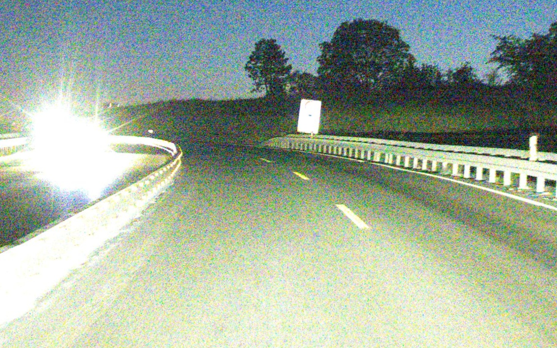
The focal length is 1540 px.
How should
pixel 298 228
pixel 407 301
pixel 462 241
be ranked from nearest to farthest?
pixel 407 301
pixel 462 241
pixel 298 228

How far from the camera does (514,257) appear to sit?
1747 cm

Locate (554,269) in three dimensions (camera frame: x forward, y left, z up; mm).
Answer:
(16297, -2926, -1006)

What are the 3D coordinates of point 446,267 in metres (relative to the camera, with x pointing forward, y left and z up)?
(16.30, -1.78, -0.98)

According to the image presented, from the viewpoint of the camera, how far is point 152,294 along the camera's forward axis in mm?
13429

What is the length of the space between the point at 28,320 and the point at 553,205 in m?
17.8

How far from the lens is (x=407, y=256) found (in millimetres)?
17466

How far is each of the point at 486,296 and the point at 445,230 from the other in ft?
27.1

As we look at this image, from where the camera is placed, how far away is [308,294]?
44.3ft

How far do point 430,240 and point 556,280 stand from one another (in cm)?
489

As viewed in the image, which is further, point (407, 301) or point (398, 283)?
point (398, 283)

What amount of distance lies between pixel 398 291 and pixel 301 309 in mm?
1696

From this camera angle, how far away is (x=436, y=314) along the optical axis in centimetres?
1227

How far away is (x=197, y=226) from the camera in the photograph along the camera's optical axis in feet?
71.5

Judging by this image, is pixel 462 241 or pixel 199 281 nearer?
pixel 199 281

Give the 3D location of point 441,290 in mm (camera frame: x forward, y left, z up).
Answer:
(14138, -1497, -1060)

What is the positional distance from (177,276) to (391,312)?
326cm

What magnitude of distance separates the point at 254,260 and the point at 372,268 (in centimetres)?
149

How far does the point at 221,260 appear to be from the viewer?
16.8 meters

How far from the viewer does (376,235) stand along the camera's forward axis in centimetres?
2031

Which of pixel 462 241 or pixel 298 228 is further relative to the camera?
pixel 298 228

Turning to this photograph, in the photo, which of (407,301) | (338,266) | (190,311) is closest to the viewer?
(190,311)

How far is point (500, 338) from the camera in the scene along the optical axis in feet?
36.1
